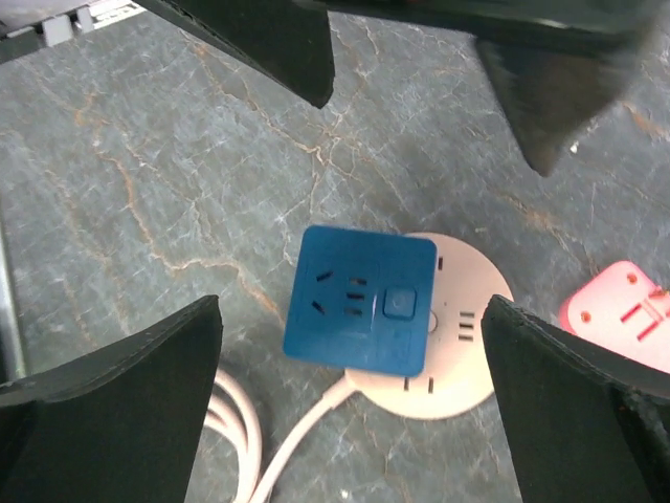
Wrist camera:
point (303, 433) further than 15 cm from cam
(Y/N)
Y

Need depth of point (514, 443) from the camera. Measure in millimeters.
approx. 118 mm

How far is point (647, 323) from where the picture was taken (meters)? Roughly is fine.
approx. 0.24 m

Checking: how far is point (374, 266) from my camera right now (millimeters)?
approx. 192 mm

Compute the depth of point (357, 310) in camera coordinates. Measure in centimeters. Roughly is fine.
approx. 19 cm

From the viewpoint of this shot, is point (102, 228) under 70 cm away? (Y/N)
Y

